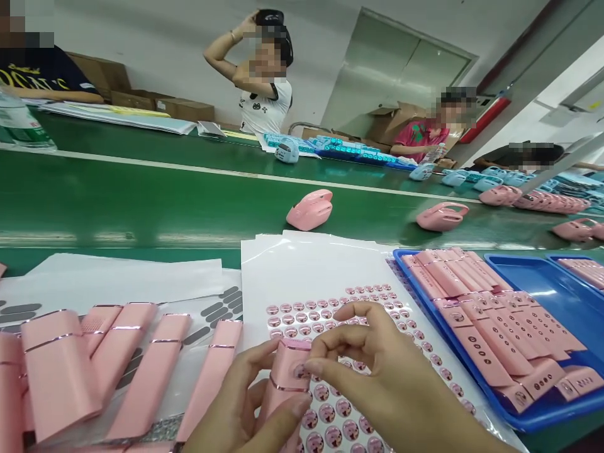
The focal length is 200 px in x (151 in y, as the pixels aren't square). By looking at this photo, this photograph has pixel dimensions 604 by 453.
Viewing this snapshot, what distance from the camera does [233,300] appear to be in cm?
28.8

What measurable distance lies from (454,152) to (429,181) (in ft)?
8.502

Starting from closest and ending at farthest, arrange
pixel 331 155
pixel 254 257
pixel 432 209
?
1. pixel 254 257
2. pixel 432 209
3. pixel 331 155

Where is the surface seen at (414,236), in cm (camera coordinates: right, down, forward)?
(38.7, 4.8, 68.0)

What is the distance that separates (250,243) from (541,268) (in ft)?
2.806

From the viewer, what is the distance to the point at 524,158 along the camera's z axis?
158.5 centimetres

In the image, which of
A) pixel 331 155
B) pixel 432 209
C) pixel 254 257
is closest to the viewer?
pixel 254 257

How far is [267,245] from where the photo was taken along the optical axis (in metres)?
0.392

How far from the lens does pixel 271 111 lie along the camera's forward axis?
1.174 metres

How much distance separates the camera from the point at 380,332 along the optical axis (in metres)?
0.138

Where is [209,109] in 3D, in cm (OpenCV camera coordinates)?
(-104.9, -176.1, 223.2)

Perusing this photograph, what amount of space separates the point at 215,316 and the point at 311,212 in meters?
0.298

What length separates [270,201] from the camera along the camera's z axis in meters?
1.484

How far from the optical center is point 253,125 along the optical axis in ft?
4.087

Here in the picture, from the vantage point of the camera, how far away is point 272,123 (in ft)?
4.073

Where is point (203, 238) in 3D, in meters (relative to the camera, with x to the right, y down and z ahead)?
(-0.192, 0.032, 0.376)

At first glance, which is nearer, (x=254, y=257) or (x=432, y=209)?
(x=254, y=257)

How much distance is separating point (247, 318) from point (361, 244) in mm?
320

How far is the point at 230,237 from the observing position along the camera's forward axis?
1.347ft

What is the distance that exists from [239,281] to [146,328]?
0.130 metres

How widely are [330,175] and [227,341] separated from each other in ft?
3.711
